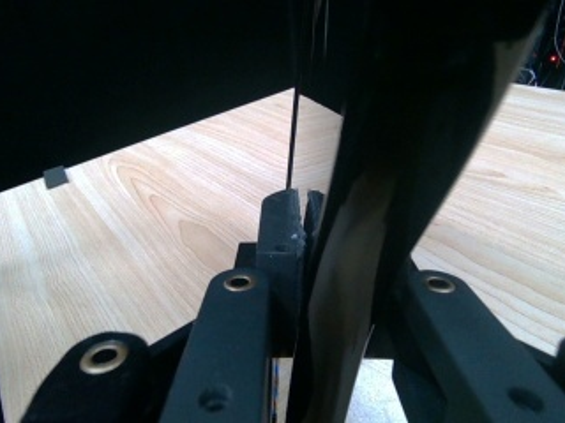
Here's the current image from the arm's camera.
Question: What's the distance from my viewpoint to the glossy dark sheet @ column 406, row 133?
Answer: Close to 0.045 meters.

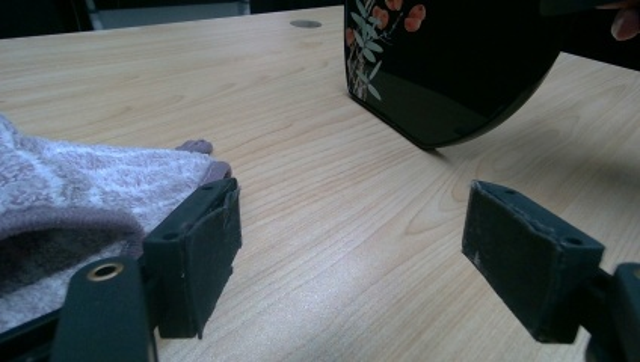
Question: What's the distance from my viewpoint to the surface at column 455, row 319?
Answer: Close to 0.136 meters.

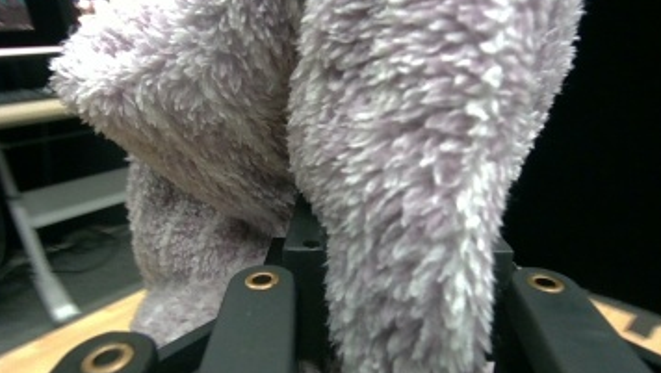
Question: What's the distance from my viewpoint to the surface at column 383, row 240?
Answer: Close to 0.066 meters.

